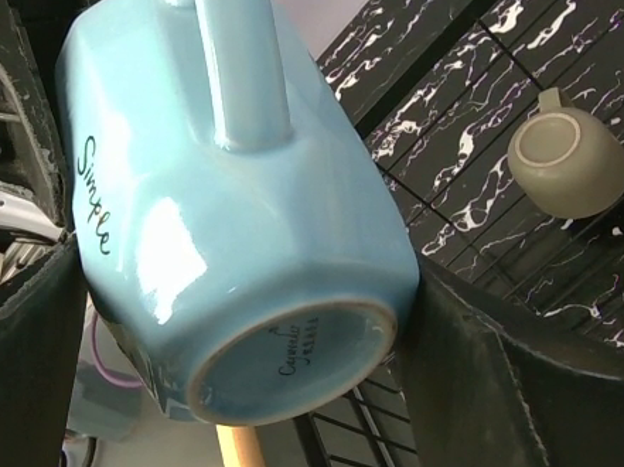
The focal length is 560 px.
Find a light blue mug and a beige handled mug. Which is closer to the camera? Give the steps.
Light blue mug: at (248, 258), depth: about 9.9 cm
Beige handled mug: at (569, 163), depth: about 33.7 cm
Comparison: 9.9 < 33.7
Closer to the camera: light blue mug
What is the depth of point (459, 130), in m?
0.52
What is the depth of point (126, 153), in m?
0.11
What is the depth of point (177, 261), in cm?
10.2
